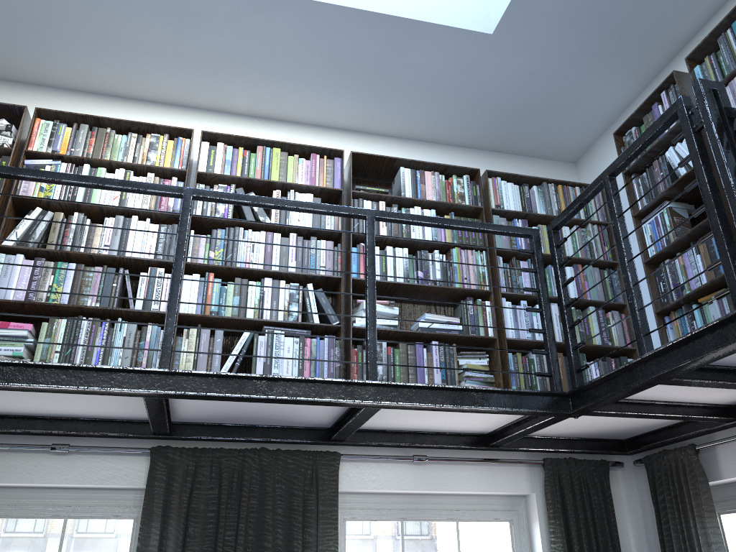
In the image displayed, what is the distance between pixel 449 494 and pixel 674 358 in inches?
70.1

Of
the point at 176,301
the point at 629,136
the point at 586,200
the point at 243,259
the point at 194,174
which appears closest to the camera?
the point at 176,301

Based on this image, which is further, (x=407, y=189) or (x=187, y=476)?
(x=407, y=189)

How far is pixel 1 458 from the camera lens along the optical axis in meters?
3.00

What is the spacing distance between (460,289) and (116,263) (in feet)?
6.22

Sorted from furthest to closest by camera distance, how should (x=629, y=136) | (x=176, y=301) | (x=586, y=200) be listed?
(x=629, y=136) > (x=586, y=200) > (x=176, y=301)

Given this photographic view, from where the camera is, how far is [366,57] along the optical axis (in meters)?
3.75

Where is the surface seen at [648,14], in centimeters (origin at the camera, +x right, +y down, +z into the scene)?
(154, -129, 349)

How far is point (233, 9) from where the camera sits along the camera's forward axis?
135 inches

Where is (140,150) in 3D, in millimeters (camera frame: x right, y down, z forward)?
(-1294, -568, 3623)

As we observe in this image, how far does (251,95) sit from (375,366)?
2150 millimetres

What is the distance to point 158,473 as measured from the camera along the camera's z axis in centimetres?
305

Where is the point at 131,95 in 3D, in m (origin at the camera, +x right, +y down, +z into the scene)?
(-1.50, -0.98, 4.02)

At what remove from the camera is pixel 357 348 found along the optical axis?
3.39 m

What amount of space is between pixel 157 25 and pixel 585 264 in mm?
2934

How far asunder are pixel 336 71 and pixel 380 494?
2.46 m

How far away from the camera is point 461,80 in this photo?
3931 mm

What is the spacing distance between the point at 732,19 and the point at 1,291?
147 inches

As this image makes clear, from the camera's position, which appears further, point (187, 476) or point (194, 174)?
point (194, 174)

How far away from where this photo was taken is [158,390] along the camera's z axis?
239 cm

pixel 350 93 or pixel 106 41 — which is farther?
pixel 350 93

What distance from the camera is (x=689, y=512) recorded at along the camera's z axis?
315 centimetres

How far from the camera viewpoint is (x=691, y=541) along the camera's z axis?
314 cm
